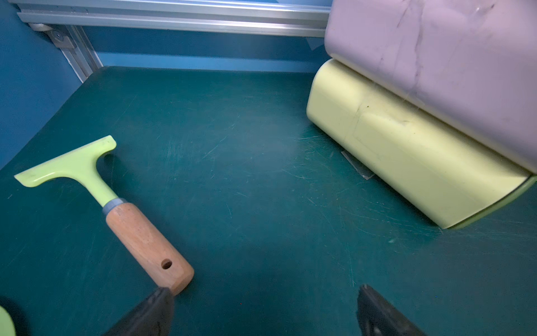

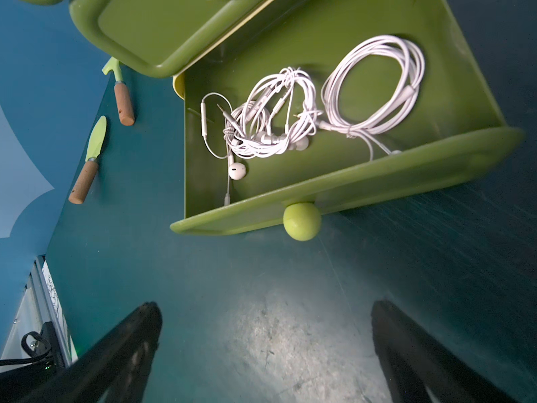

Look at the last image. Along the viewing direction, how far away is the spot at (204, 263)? About 235 millimeters
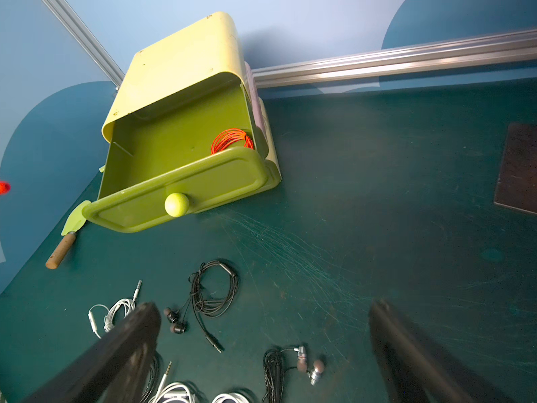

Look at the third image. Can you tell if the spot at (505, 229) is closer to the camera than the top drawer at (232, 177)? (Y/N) N
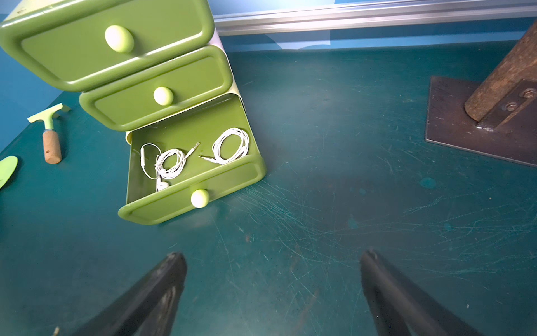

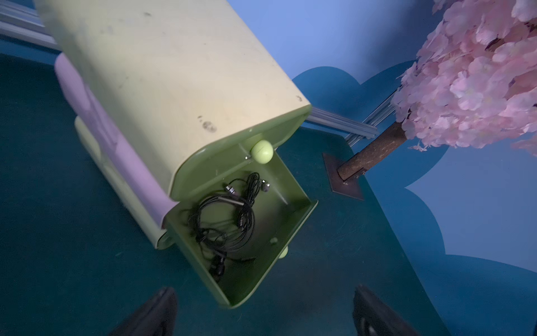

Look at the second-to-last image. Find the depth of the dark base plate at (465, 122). About 300 millimeters
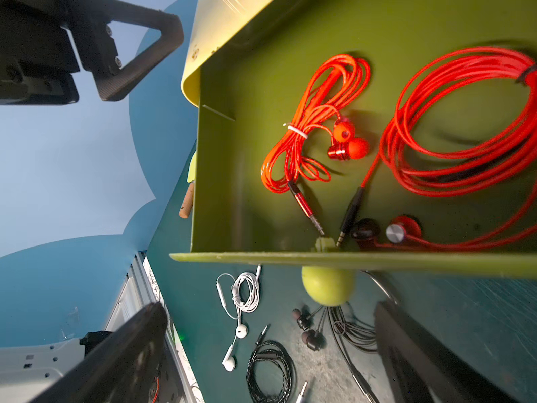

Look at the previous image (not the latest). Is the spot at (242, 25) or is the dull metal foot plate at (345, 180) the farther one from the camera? The dull metal foot plate at (345, 180)
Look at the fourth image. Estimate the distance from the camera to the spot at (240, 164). About 247 millimeters
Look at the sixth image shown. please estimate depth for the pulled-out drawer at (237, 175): About 189 millimeters
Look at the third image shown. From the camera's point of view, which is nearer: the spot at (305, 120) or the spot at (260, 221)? The spot at (260, 221)
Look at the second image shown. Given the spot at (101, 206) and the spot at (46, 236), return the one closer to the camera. The spot at (101, 206)
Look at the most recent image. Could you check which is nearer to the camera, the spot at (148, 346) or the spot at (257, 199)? The spot at (148, 346)
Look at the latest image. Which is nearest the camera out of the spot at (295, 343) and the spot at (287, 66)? The spot at (287, 66)
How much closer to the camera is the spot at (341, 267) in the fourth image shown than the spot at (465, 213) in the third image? 87 millimeters
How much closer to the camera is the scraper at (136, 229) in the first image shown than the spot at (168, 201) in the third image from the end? 111 millimeters
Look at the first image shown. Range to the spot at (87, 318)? About 129 millimeters
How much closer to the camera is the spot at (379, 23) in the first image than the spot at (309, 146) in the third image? 325 millimeters
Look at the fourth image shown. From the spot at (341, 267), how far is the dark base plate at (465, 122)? About 296 millimeters
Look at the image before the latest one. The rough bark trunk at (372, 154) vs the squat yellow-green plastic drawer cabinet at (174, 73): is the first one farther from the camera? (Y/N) Y
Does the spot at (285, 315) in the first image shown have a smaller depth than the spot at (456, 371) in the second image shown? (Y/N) N
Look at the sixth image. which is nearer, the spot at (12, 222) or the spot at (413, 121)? The spot at (413, 121)
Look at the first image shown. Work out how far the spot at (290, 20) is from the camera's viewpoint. About 280 millimeters
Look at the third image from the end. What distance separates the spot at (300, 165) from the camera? About 310 millimeters
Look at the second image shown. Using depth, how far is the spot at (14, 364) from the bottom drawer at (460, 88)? About 597 millimeters
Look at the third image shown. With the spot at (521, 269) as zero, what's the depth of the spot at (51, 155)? About 314 millimeters
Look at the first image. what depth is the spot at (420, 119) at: About 151 millimeters
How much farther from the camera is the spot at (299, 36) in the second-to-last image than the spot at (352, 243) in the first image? 258 millimeters
